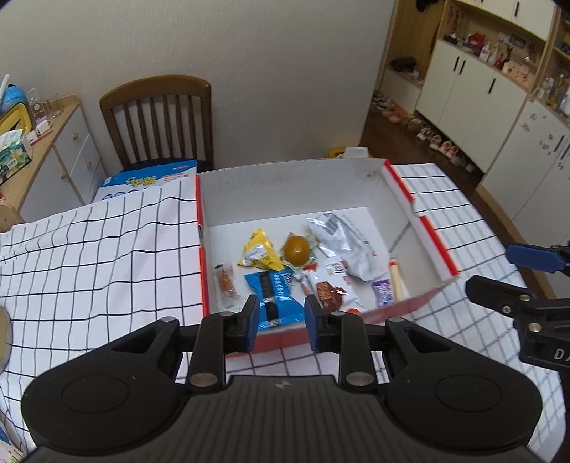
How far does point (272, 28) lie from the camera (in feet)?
2.484

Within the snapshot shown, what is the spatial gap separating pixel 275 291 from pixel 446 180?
1.647ft

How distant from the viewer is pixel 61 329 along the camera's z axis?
271mm

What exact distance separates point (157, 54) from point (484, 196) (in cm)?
231.5

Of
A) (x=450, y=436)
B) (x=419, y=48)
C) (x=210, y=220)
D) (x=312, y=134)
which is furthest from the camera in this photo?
(x=419, y=48)

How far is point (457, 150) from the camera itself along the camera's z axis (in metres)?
1.901

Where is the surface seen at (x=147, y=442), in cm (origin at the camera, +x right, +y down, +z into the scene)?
(-2.6, 4.0, 3.5)

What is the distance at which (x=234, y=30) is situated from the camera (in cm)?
72.7

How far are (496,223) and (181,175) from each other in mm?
2108

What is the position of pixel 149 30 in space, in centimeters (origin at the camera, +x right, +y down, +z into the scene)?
(-45.3, -70.6, 61.7)

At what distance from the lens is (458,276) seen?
0.253m

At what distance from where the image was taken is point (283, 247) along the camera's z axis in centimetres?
37.1

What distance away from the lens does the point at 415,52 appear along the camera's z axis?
2.124 metres

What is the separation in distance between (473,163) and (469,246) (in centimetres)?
201.4

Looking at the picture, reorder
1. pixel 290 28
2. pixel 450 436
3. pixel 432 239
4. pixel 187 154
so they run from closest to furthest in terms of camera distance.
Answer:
pixel 450 436 < pixel 432 239 < pixel 290 28 < pixel 187 154

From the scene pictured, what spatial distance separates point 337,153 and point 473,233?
3.222 ft

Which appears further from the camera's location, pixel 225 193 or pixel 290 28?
pixel 290 28

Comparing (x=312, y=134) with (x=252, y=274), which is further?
(x=312, y=134)

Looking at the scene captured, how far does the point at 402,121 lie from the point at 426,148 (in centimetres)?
39.7

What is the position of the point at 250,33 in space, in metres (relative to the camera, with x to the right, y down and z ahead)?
(-0.112, -0.740, 0.754)

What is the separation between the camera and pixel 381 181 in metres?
0.391

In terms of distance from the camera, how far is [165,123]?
90.2 cm

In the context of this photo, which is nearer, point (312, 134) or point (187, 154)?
point (187, 154)
